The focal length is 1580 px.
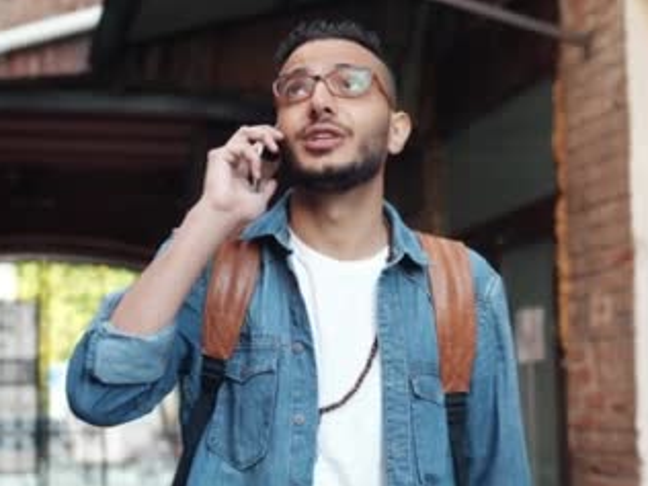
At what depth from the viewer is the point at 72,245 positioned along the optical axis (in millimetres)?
18032

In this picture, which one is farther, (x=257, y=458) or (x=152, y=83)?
(x=152, y=83)

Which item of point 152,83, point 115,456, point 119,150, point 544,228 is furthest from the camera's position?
point 115,456

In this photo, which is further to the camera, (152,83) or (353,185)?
(152,83)

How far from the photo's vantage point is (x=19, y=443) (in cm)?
1938

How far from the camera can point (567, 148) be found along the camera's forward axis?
7103mm

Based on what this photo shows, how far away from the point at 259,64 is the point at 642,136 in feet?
10.8

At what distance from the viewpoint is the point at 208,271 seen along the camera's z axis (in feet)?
8.61

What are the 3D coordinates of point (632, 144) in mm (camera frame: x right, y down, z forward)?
(1262, -403, 6419)

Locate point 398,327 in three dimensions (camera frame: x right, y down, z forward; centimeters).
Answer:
(12, 14, 258)

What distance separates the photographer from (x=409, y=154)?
9.76 metres

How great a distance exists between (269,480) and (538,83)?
5423mm

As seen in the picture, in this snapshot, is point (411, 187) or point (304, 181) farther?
point (411, 187)

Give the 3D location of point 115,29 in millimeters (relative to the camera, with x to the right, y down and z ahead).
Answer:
(-1098, -1125, 8354)

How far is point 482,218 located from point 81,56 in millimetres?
2379

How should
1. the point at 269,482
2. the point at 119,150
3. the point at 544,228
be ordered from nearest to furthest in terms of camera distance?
the point at 269,482
the point at 544,228
the point at 119,150

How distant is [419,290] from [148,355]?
48 cm

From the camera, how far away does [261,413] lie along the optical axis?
2.50m

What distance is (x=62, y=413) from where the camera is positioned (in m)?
31.7

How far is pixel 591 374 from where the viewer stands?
6.81 metres

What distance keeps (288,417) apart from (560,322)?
4856 mm

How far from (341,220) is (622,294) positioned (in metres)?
4.01

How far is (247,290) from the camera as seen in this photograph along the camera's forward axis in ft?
8.48
